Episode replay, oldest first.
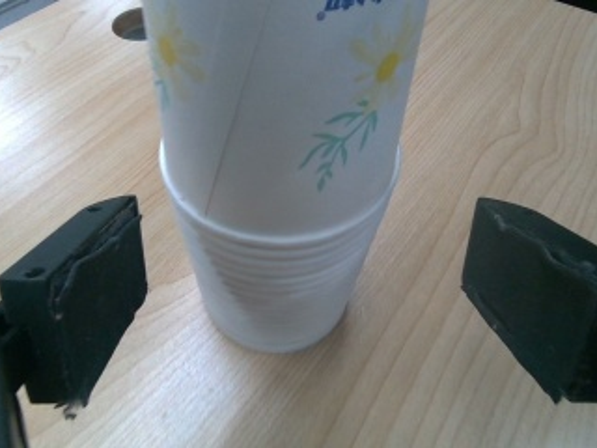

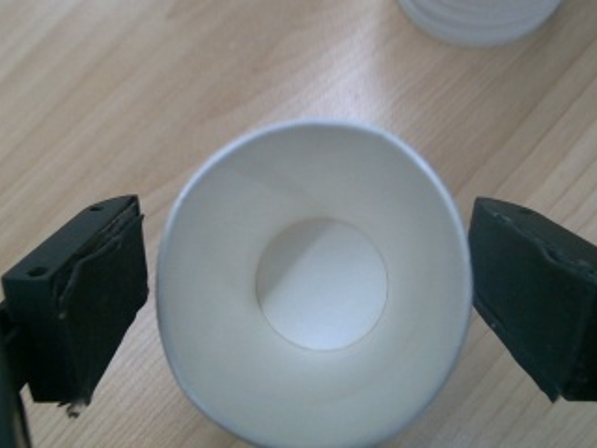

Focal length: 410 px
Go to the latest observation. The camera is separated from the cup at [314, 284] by 16.6 centimetres.
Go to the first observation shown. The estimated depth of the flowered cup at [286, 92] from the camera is 7.3 centimetres.
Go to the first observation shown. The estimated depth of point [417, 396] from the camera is 17.7 centimetres.
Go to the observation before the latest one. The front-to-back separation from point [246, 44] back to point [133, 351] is 11.2 centimetres.
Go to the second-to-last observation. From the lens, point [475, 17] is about 35.2 centimetres away.
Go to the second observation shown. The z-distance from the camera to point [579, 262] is 7.1 centimetres.
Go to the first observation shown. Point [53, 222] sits 21.3 centimetres from the camera.
